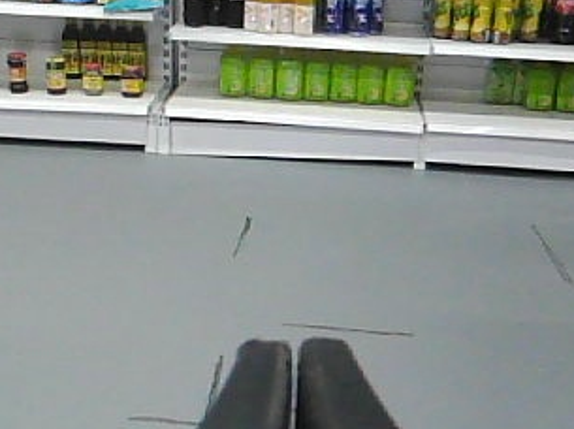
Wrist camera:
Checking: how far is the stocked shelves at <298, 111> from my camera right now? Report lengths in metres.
roughly 3.22 m

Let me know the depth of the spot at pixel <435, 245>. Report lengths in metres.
roughly 2.57 m

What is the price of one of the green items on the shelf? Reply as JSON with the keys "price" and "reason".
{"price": null, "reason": "can't tell, as no readable price is visible in the photo"}

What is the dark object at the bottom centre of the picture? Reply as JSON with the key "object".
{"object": "the two dark fingers of a gripper"}

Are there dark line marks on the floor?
Yes, there are several.

